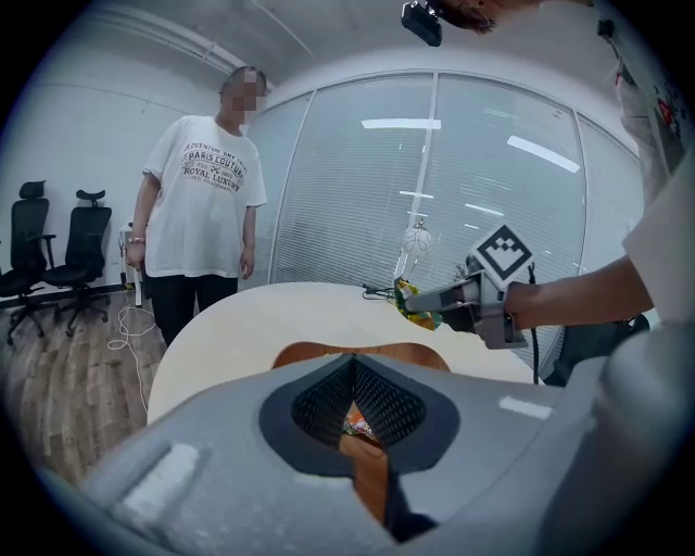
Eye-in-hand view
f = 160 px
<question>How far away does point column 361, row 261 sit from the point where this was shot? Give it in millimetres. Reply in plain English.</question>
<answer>About 1032 millimeters from the camera.</answer>
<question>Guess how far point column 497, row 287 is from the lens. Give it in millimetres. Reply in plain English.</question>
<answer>The camera is 154 millimeters from point column 497, row 287.</answer>
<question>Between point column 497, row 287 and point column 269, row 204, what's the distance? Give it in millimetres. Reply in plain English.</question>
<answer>The distance is about 1639 millimeters.</answer>
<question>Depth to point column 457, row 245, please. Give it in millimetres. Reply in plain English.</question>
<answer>Maybe 774 millimeters.</answer>
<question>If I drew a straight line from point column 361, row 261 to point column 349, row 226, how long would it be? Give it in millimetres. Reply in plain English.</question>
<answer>Straight line: 244 millimeters.</answer>
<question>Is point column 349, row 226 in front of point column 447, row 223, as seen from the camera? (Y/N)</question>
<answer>N</answer>
